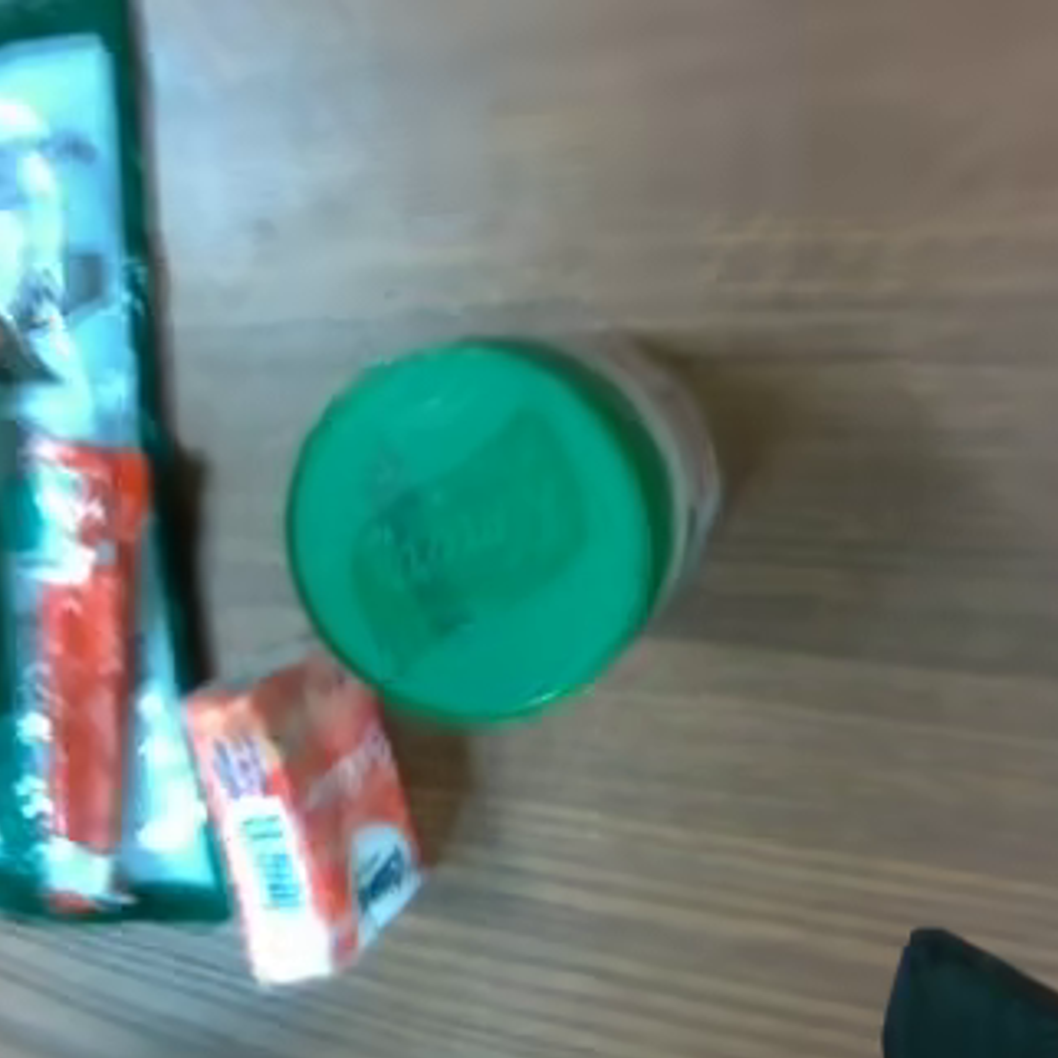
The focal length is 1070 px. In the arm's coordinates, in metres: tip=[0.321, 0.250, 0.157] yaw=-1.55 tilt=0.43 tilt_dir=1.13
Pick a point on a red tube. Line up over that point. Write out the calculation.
Red tube: at (87, 625)
Spot straight below the gripper: (586, 681)
Offset right in the picture ≈ -0.153 m
Offset up in the picture ≈ -0.024 m (measured parallel to the ground, though from here the point appears above the landing spot)
Picture right, in the arm's axes = (cos(yaw), sin(yaw)) = (cos(-1.55), sin(-1.55)) = (0.021, -1.000)
Picture up, in the arm's axes = (-sin(yaw), cos(yaw)) = (1.000, 0.021)
Move = offset right × picture right + offset up × picture up = -0.153 × (0.021, -1.000) + (-0.024) × (1.000, 0.021) = (-0.027, 0.152) m
New position = tip + move = (0.321, 0.250) + (-0.027, 0.152) = (0.294, 0.402) m
Length of the move = √((-0.027)² + 0.152²) = 0.154 m
Already lined up (within 0.02 m)? 0.154 ≥ 0.02, so no
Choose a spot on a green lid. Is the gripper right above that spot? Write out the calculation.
Green lid: at (481, 524)
Spot straight below the gripper: (586, 681)
Offset right in the picture ≈ -0.018 m
Offset up in the picture ≈ 0.025 m
Picture right, in the arm's axes = (cos(yaw), sin(yaw)) = (cos(-1.55), sin(-1.55)) = (0.021, -1.000)
Picture up, in the arm's axes = (-sin(yaw), cos(yaw)) = (1.000, 0.021)
Move = offset right × picture right + offset up × picture up = -0.018 × (0.021, -1.000) + 0.025 × (1.000, 0.021) = (0.025, 0.019) m
New position = tip + move = (0.321, 0.250) + (0.025, 0.019) = (0.346, 0.269) m
Length of the move = √(0.025² + 0.019²) = 0.031 m
Lined up (within 0.02 m)? 0.031 ≥ 0.02, so no
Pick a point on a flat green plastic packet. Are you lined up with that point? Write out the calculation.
Flat green plastic packet: at (44, 96)
Spot straight below the gripper: (586, 681)
Offset right in the picture ≈ -0.163 m
Offset up in the picture ≈ 0.115 m
Picture right, in the arm's axes = (cos(yaw), sin(yaw)) = (cos(-1.55), sin(-1.55)) = (0.021, -1.000)
Picture up, in the arm's axes = (-sin(yaw), cos(yaw)) = (1.000, 0.021)
Move = offset right × picture right + offset up × picture up = -0.163 × (0.021, -1.000) + 0.115 × (1.000, 0.021) = (0.112, 0.165) m
New position = tip + move = (0.321, 0.250) + (0.112, 0.165) = (0.433, 0.415) m
Length of the move = √(0.112² + 0.165²) = 0.199 m
Lined up (within 0.02 m)? 0.199 ≥ 0.02, so no
